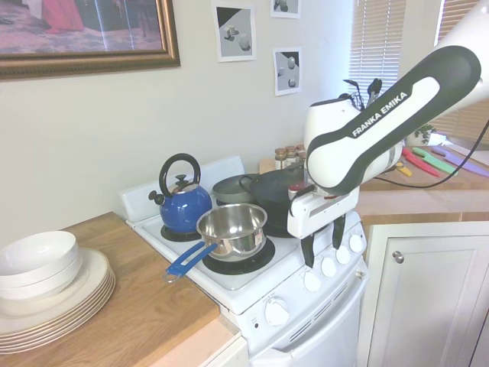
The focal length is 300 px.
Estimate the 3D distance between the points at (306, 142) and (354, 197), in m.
0.194
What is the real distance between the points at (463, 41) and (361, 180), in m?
0.204
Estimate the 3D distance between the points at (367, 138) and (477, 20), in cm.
16.3
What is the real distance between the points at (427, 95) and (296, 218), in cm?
30.9
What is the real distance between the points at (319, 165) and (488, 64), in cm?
22.2
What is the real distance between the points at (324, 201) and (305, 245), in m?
0.108
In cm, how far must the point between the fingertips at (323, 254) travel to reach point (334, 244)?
4.1
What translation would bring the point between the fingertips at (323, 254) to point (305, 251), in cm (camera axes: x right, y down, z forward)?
-5.0, -1.7, -3.5
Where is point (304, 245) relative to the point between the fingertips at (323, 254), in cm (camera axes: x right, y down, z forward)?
-5.3, -3.0, -4.3
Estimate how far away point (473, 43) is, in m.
0.321
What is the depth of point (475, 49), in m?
0.319
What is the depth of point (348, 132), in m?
0.419
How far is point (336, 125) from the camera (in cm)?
53.6
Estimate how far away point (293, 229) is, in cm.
59.5
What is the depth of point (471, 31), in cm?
32.4
